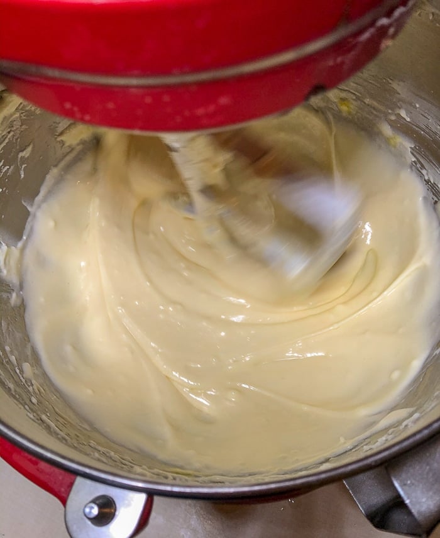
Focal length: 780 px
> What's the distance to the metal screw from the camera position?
roughly 0.369 metres
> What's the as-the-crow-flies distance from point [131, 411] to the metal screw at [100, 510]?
roughly 0.103 metres
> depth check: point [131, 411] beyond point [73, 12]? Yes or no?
yes
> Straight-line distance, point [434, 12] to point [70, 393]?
roughly 0.315 metres
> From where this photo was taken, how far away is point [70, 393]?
roughly 0.474 metres
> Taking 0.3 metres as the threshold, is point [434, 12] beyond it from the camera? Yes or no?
yes
